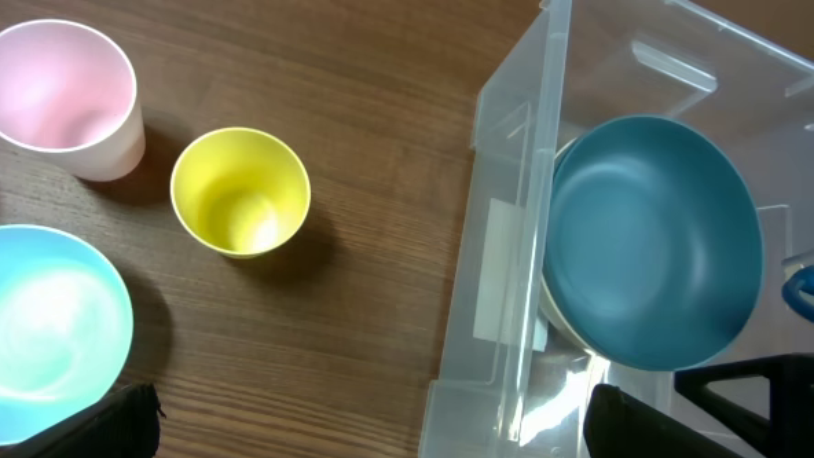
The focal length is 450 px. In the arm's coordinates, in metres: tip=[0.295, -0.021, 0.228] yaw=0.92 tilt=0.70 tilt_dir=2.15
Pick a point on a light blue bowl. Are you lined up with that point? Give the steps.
Light blue bowl: pixel (33, 311)
Spot straight below the gripper: (281, 358)
Gap right in the picture ≈ -0.158 m
Gap up in the picture ≈ 0.028 m
Picture right, in the arm's axes = (cos(yaw), sin(yaw)) = (cos(0.92), sin(0.92)) = (0.606, 0.796)
Picture up, in the arm's axes = (-sin(yaw), cos(yaw)) = (-0.796, 0.606)
Move = gap right · picture right + gap up · picture up = -0.158 · (0.606, 0.796) + 0.028 · (-0.796, 0.606) = (-0.118, -0.109) m
Target = tip + move = (0.295, -0.021) + (-0.118, -0.109) = (0.177, -0.130) m
Distance to move = √((-0.118)² + (-0.109)²) = 0.161 m
Lined up (within 0.02 m)? 0.161 ≥ 0.02, so no
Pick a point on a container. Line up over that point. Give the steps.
Container: pixel (611, 59)
Spot straight below the gripper: (281, 358)
Gap right in the picture ≈ 0.222 m
Gap up in the picture ≈ 0.222 m
Picture right, in the arm's axes = (cos(yaw), sin(yaw)) = (cos(0.92), sin(0.92)) = (0.606, 0.796)
Picture up, in the arm's axes = (-sin(yaw), cos(yaw)) = (-0.796, 0.606)
Move = gap right · picture right + gap up · picture up = 0.222 · (0.606, 0.796) + 0.222 · (-0.796, 0.606) = (-0.042, 0.311) m
Target = tip + move = (0.295, -0.021) + (-0.042, 0.311) = (0.253, 0.290) m
Distance to move = √((-0.042)² + 0.311²) = 0.314 m
Lined up before the move (within 0.02 m)? 0.314 ≥ 0.02, so no
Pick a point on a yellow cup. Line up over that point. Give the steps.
Yellow cup: pixel (241, 180)
Spot straight below the gripper: (281, 358)
Gap right in the picture ≈ -0.036 m
Gap up in the picture ≈ 0.123 m
Picture right, in the arm's axes = (cos(yaw), sin(yaw)) = (cos(0.92), sin(0.92)) = (0.606, 0.796)
Picture up, in the arm's axes = (-sin(yaw), cos(yaw)) = (-0.796, 0.606)
Move = gap right · picture right + gap up · picture up = -0.036 · (0.606, 0.796) + 0.123 · (-0.796, 0.606) = (-0.120, 0.046) m
Target = tip + move = (0.295, -0.021) + (-0.120, 0.046) = (0.175, 0.025) m
Distance to move = √((-0.120)² + 0.046²) = 0.129 m
Lined up before the move (within 0.02 m)? 0.129 ≥ 0.02, so no
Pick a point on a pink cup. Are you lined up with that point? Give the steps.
Pink cup: pixel (54, 98)
Spot straight below the gripper: (281, 358)
Gap right in the picture ≈ -0.156 m
Gap up in the picture ≈ 0.164 m
Picture right, in the arm's axes = (cos(yaw), sin(yaw)) = (cos(0.92), sin(0.92)) = (0.606, 0.796)
Picture up, in the arm's axes = (-sin(yaw), cos(yaw)) = (-0.796, 0.606)
Move = gap right · picture right + gap up · picture up = -0.156 · (0.606, 0.796) + 0.164 · (-0.796, 0.606) = (-0.225, -0.025) m
Target = tip + move = (0.295, -0.021) + (-0.225, -0.025) = (0.070, -0.046) m
Distance to move = √((-0.225)² + (-0.025)²) = 0.226 m
Lined up (within 0.02 m)? 0.226 ≥ 0.02, so no
